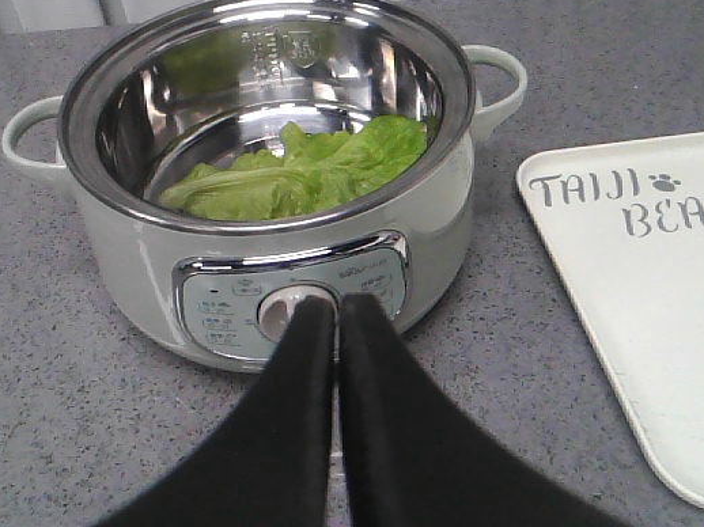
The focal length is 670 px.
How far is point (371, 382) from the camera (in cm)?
8.7
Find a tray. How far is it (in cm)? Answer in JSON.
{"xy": [659, 228], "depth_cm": 46.4}
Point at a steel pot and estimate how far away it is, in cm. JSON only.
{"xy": [205, 82], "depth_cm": 47.5}
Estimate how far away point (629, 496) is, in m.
0.337
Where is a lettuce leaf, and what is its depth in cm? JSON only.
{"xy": [326, 170], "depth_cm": 41.7}
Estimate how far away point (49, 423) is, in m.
0.388
